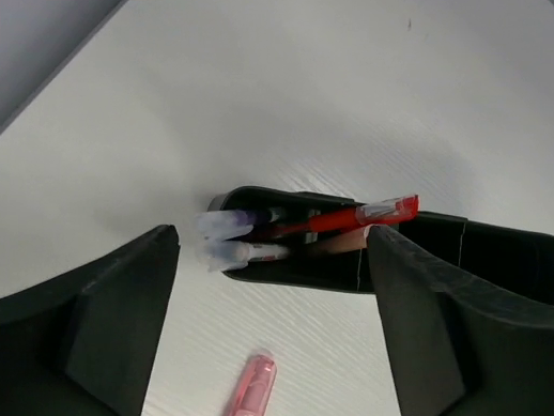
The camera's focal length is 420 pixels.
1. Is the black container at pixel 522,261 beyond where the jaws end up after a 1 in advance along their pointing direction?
Yes
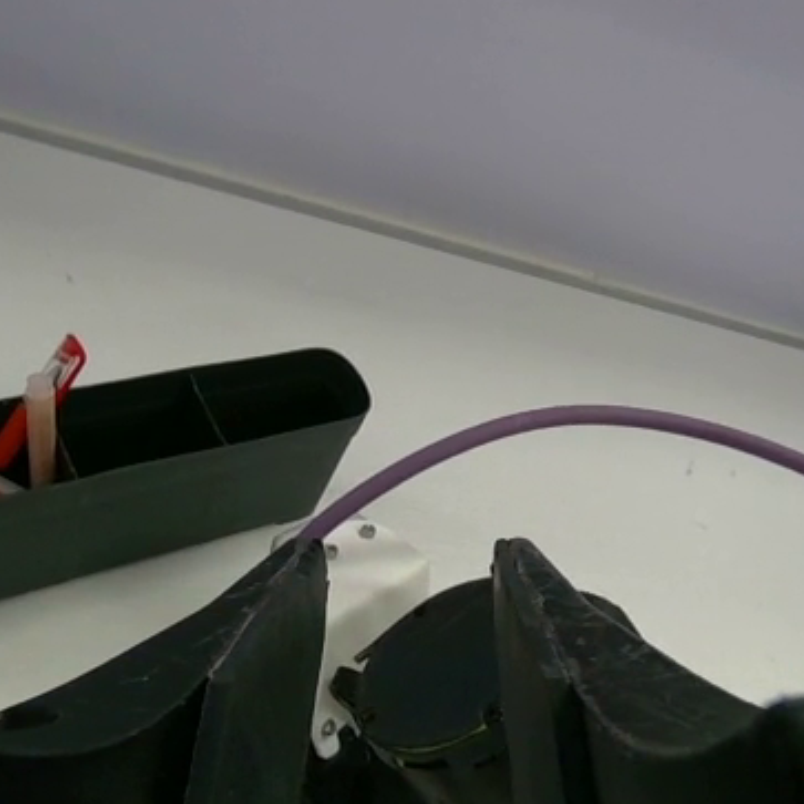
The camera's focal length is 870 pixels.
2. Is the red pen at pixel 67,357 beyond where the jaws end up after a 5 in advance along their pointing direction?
Yes
